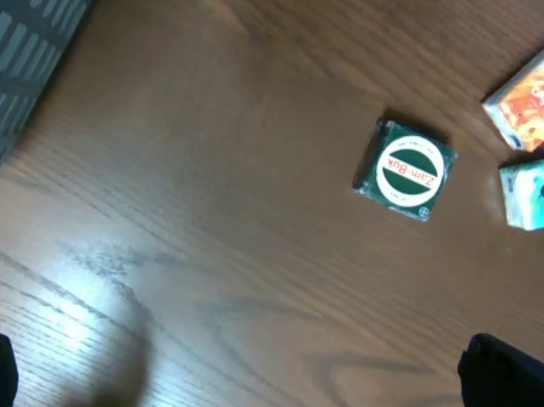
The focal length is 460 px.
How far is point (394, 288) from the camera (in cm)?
40.2
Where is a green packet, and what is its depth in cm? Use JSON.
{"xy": [404, 175], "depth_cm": 36.3}
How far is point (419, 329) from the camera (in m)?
0.409
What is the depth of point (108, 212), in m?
0.373
